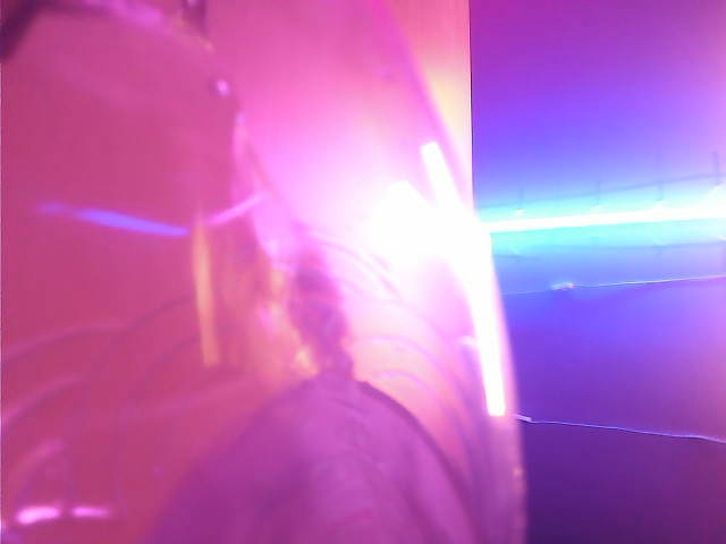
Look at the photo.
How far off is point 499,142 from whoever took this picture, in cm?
about 174.5 cm
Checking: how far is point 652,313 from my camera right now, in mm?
about 1537 mm
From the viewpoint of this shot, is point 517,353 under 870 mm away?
no
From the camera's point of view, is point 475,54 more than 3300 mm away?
no
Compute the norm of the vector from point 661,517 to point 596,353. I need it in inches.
about 19.2 in
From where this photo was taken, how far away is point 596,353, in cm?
about 159.0 cm
